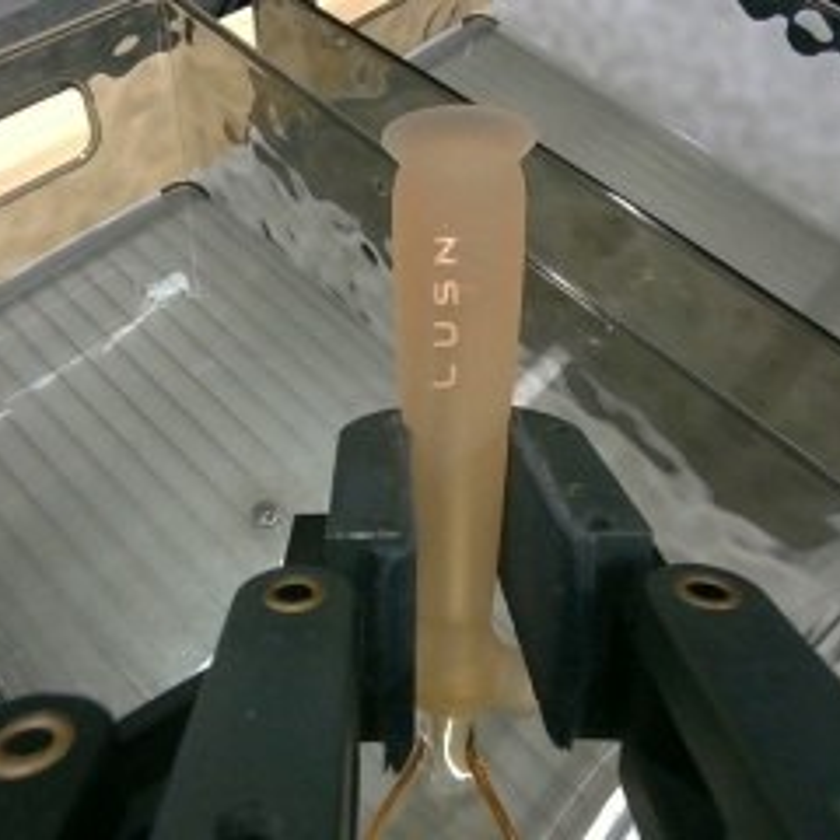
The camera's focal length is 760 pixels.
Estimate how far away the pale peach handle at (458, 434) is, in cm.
8.7
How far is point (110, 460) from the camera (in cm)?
23.3
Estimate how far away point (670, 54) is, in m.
0.33
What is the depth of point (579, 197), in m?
0.21
